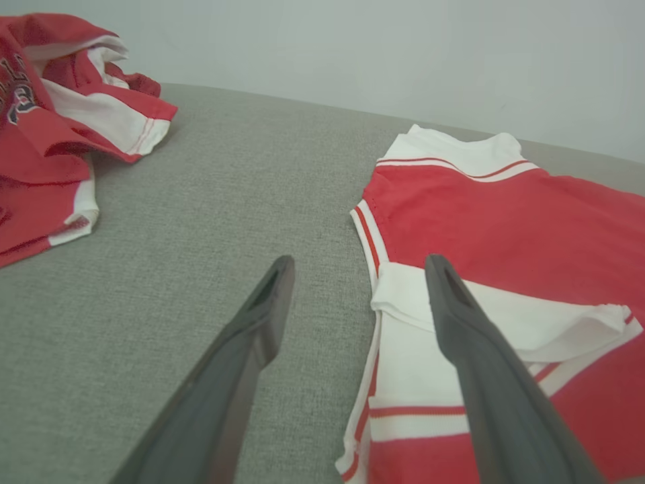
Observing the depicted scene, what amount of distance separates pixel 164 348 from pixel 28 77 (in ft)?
0.739

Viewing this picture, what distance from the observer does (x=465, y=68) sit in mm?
541

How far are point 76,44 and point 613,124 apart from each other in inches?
31.58

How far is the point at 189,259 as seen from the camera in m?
0.208

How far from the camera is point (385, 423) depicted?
14.3cm

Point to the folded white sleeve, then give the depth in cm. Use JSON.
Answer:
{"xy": [537, 319], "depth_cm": 17.2}

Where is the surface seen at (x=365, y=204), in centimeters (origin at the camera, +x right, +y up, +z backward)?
(3.2, 2.8, -23.7)

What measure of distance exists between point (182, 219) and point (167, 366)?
0.105 m

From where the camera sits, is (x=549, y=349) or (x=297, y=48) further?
(x=297, y=48)

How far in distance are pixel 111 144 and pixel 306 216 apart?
0.573 feet

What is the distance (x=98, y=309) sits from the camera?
18.3cm

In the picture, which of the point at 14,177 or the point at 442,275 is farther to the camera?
the point at 14,177

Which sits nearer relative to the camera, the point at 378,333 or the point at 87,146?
the point at 378,333

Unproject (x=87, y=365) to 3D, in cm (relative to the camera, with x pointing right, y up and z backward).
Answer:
(-11.5, -6.1, -16.3)

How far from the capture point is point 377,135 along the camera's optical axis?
0.358 m

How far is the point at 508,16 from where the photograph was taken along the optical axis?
0.488 m

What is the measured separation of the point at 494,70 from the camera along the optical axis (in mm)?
537

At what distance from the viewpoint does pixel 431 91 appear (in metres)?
0.571
